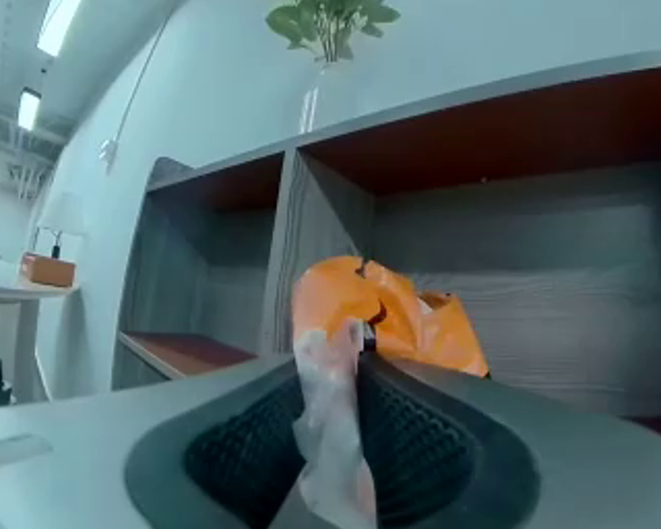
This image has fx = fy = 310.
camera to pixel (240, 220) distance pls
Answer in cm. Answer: About 47.2 cm.
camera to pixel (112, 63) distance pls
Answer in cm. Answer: About 204.3 cm.
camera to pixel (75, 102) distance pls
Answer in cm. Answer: About 260.0 cm.
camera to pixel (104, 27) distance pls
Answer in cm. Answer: About 164.7 cm.
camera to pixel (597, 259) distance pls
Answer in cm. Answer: About 20.3 cm.
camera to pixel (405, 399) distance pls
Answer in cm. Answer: About 8.3 cm.
